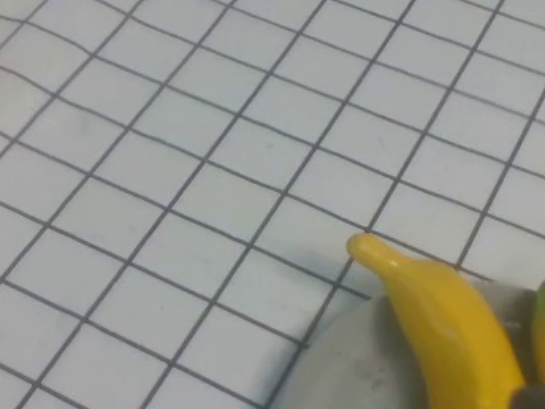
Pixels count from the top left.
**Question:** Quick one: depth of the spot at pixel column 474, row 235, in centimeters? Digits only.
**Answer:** 50.8

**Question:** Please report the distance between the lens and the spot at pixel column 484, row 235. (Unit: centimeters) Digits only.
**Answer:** 50.8

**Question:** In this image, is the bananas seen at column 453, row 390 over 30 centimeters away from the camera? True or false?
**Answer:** True.

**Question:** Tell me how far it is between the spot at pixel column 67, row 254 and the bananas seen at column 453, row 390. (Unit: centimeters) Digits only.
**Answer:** 20.0

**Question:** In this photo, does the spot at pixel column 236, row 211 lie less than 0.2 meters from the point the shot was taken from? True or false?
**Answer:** False.

